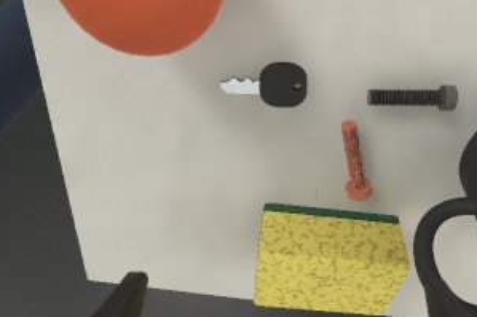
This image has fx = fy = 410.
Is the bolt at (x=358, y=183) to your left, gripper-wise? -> No
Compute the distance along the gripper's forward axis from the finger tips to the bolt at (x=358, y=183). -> 10.8 cm
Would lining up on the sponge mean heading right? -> Yes
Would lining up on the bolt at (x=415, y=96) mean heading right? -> Yes
